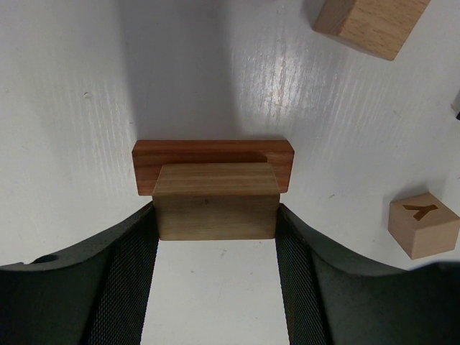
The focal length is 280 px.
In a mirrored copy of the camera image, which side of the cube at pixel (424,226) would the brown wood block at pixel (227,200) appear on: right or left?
right

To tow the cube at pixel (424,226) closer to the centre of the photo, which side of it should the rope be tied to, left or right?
left

